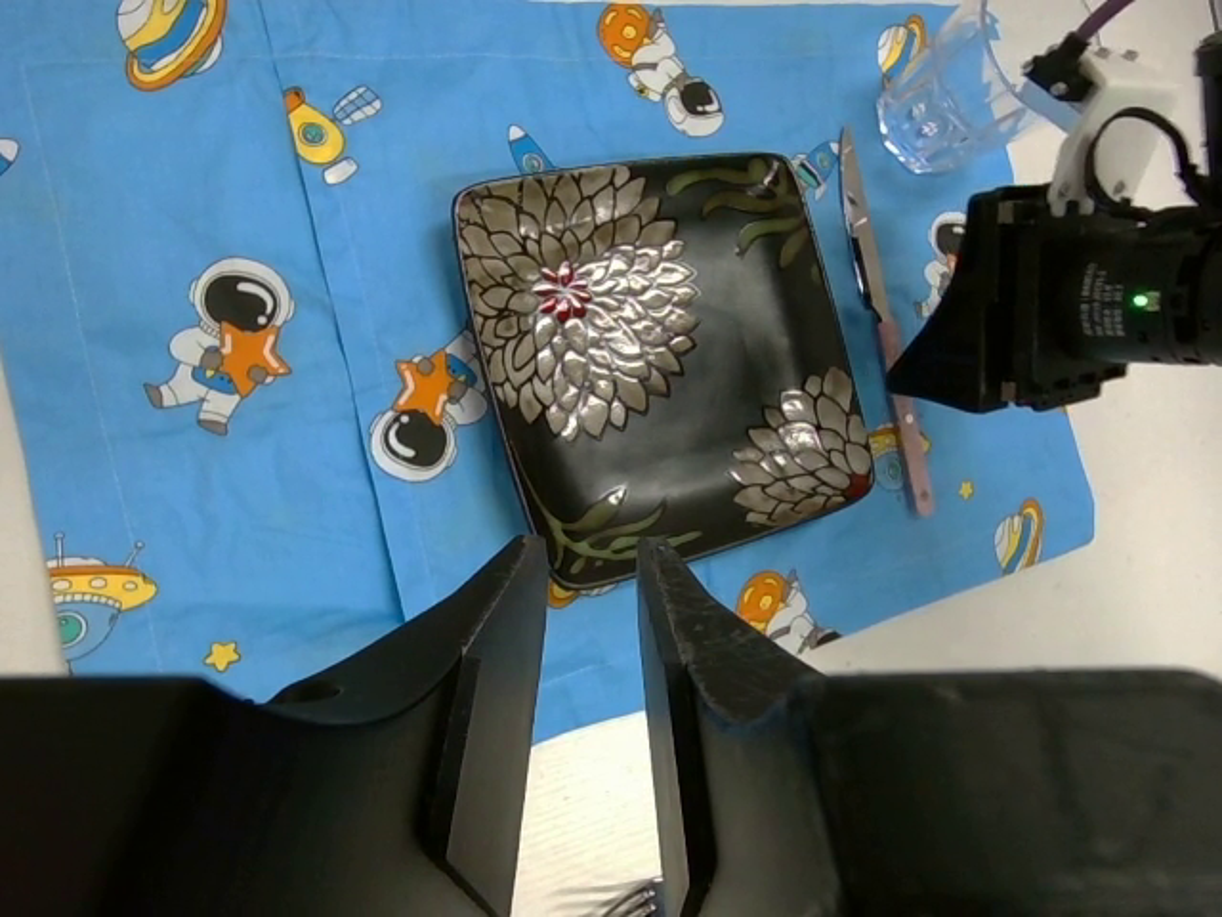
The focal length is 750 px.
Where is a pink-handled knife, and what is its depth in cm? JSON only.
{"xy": [867, 258], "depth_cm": 43.5}
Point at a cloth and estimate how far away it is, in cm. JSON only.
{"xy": [243, 167], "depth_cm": 32.5}
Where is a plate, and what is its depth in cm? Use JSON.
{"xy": [663, 354], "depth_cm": 38.0}
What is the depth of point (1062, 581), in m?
0.476
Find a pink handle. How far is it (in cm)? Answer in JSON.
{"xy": [888, 333], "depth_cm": 43.6}
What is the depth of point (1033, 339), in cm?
32.3
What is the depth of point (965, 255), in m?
0.341
